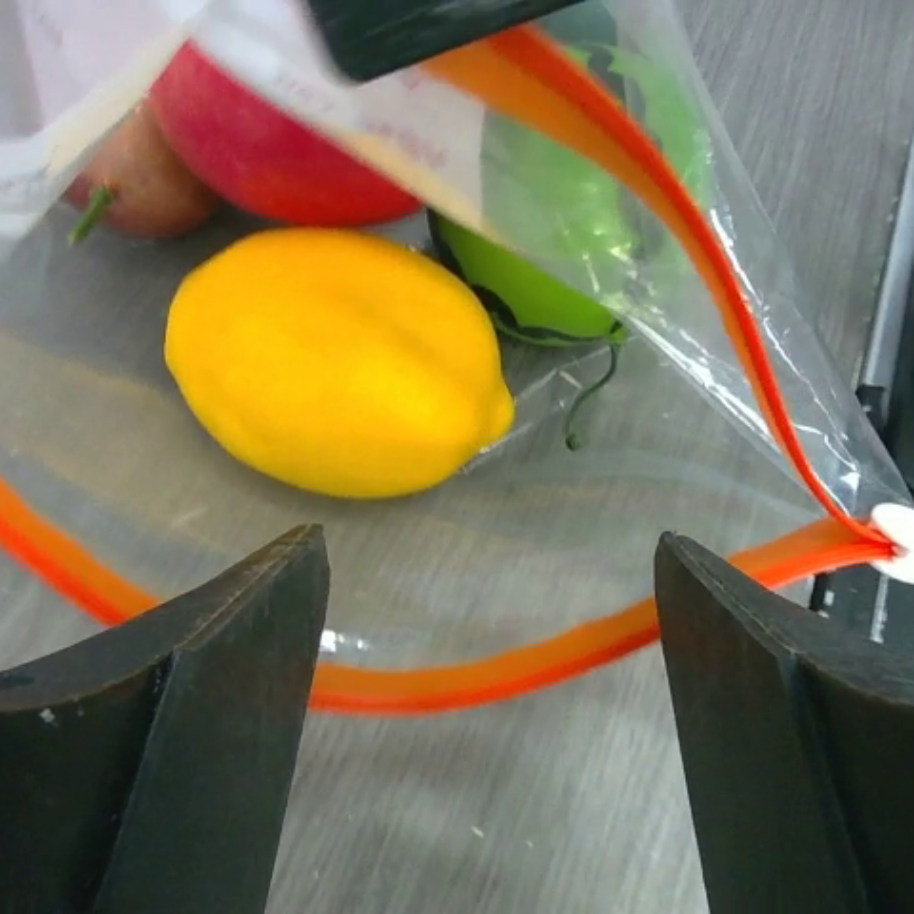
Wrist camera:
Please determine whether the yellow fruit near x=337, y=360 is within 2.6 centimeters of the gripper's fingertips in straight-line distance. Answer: no
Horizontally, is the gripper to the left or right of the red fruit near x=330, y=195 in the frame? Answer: right
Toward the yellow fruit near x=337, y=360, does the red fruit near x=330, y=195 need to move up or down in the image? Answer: down
